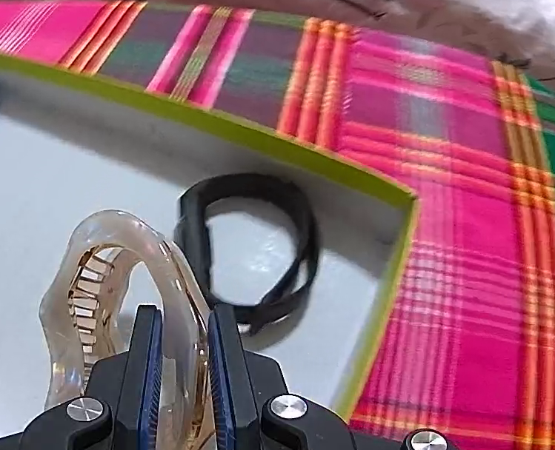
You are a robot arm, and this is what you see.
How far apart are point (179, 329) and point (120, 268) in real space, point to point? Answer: I'd say 3.2 cm.
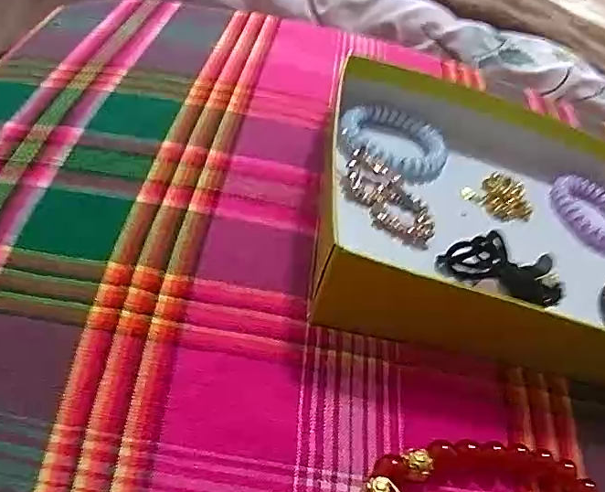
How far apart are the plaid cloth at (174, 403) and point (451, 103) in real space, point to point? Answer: I'd say 21.0 cm.
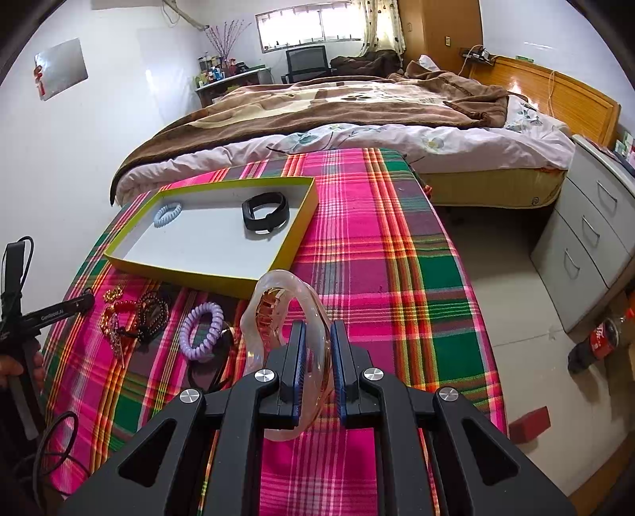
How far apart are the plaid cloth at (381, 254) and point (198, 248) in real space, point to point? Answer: I'd say 20.4 cm.
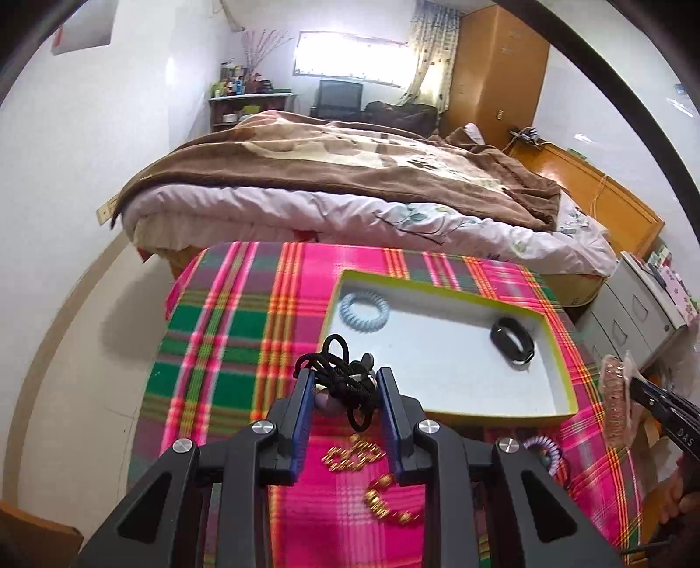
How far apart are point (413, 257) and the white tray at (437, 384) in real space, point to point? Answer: I'd say 21.1 cm.
